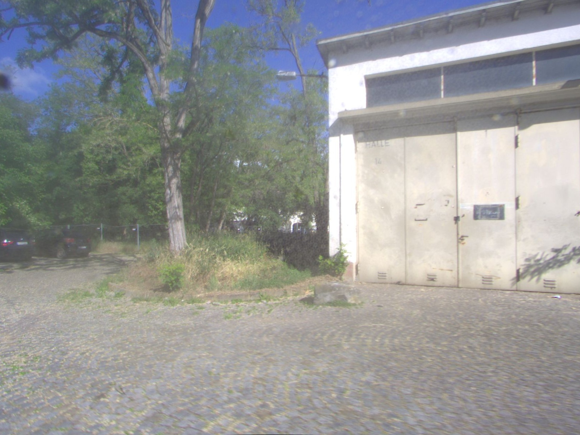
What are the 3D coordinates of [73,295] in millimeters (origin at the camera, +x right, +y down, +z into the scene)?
(-5279, 1824, 8369)

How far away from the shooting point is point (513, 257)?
7.60 metres

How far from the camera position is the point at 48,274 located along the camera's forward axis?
1196 centimetres

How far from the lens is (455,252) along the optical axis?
7962 millimetres

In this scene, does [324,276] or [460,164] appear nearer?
[460,164]

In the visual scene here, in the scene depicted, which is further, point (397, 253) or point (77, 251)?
point (77, 251)

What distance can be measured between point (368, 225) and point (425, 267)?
1558 millimetres

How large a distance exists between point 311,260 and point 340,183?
480 centimetres

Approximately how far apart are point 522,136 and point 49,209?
43561 mm

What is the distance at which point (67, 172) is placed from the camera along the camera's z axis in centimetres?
3706

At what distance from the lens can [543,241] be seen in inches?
292

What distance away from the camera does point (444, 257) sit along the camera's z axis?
8026 millimetres

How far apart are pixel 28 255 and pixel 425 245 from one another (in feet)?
63.5

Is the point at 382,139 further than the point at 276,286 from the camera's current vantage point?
Yes

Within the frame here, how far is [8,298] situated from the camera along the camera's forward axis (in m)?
7.66

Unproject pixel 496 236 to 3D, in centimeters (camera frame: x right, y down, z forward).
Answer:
(430, 39, 769)

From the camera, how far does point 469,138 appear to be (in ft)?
26.0

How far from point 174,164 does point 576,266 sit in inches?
380

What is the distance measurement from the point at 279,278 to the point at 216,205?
26135mm

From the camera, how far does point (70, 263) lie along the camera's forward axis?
16258 millimetres

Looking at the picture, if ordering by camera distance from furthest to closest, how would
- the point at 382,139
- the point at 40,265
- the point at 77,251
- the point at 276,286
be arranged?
the point at 77,251 > the point at 40,265 > the point at 382,139 > the point at 276,286

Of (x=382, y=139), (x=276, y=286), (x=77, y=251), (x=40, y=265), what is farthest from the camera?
(x=77, y=251)

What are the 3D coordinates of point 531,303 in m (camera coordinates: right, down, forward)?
(4.35, 1.49, 6.65)
